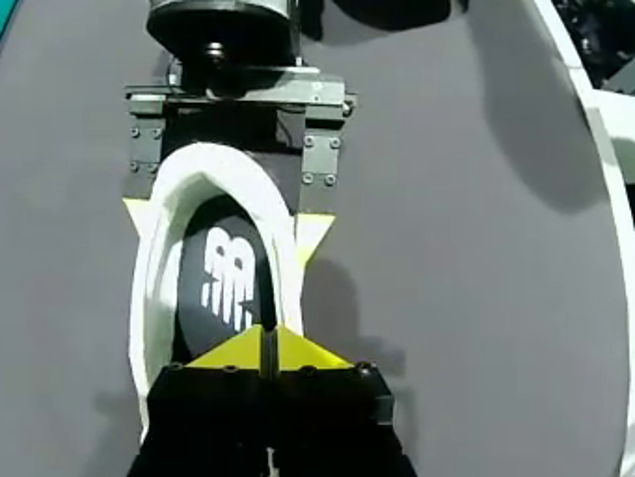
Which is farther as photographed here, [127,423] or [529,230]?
[529,230]

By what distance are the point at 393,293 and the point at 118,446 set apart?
0.219m

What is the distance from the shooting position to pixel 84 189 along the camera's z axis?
250 mm

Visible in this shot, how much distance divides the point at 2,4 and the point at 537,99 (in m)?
0.550

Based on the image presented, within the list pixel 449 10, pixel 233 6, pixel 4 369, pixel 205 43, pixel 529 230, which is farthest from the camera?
pixel 449 10

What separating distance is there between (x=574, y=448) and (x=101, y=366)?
392mm

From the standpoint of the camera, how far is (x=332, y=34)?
0.307 m

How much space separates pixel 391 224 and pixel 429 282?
5.0cm

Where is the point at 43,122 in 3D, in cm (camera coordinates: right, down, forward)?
(-22.2, -8.8, 25.3)

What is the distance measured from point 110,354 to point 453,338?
9.32 inches

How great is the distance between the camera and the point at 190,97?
8.06 inches

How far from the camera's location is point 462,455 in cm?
25.1

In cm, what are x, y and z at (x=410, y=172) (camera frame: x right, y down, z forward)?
(7.1, -4.8, 28.9)

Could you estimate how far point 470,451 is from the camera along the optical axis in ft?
0.828

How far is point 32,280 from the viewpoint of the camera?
0.230 m

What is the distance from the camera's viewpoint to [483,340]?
0.271 metres

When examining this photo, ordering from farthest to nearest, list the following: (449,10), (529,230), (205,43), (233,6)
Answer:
(449,10) → (529,230) → (205,43) → (233,6)

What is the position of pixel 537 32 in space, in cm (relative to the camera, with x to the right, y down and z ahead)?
(25.9, -22.3, 35.6)

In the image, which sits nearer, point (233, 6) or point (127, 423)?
point (233, 6)

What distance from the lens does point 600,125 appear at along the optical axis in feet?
1.131

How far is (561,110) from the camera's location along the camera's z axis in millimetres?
333

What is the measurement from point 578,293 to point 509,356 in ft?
0.307

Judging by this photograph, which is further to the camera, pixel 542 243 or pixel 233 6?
pixel 542 243
